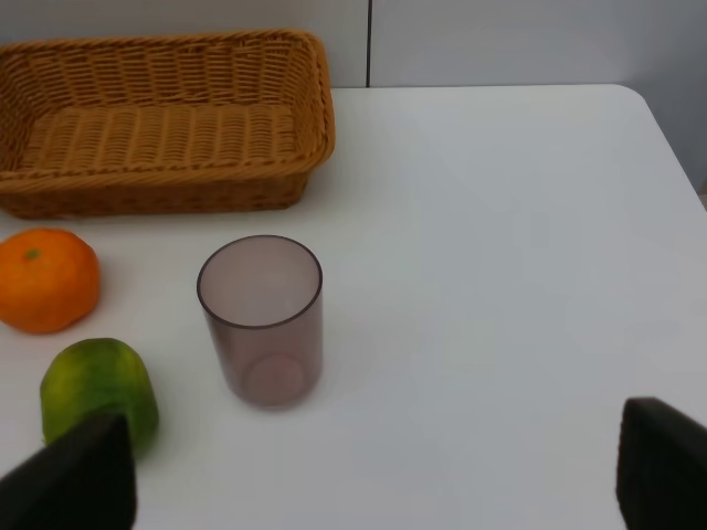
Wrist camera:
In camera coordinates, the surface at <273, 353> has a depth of 36.4 cm.
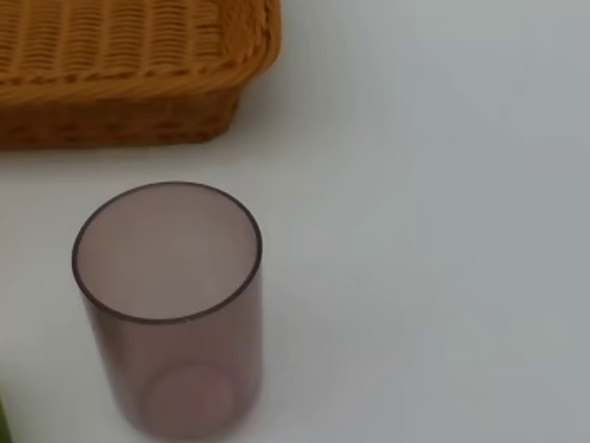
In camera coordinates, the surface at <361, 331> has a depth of 46.8 cm.
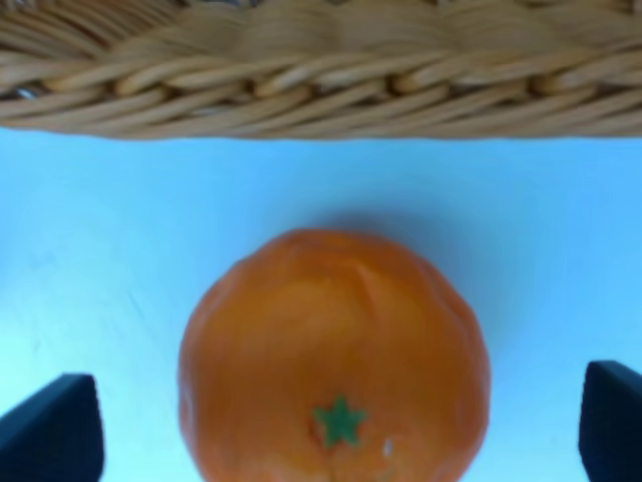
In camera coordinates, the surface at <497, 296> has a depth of 17.9 cm.
